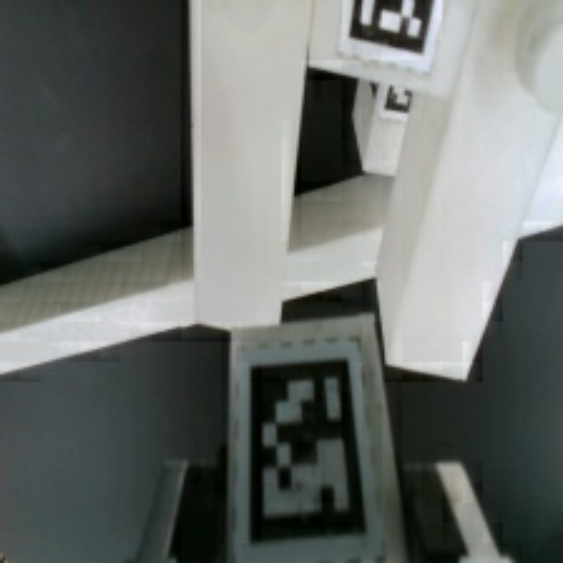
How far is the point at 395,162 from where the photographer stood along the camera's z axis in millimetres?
197

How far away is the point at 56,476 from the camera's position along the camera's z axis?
1.269 feet

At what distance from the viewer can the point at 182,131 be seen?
0.769 feet

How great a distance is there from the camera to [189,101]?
22.7cm

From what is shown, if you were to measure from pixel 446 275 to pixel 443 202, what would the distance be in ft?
0.06

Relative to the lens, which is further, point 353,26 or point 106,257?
point 106,257

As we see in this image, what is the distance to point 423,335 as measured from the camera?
144 millimetres

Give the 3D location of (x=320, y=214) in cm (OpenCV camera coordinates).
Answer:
(2.1, -2.1, 23.6)

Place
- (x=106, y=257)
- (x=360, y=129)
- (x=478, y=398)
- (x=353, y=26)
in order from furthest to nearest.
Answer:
(x=478, y=398) > (x=106, y=257) > (x=360, y=129) > (x=353, y=26)

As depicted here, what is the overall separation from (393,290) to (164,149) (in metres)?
0.15

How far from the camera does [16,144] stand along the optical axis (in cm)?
24.3

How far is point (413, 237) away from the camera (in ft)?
0.43

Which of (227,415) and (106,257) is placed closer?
(106,257)

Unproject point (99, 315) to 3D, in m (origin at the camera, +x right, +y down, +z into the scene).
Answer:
(-0.119, 0.014, 0.256)

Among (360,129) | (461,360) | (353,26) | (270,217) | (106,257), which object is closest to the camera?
(353,26)

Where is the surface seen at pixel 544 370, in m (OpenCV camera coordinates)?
(0.197, 0.040, 0.303)

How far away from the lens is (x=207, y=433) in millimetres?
350

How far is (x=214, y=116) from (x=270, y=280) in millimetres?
38

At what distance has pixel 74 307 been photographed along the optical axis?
0.847 feet

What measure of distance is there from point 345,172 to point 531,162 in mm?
130

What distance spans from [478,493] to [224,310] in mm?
325

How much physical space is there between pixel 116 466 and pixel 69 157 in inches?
7.66

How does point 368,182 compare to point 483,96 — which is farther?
point 368,182
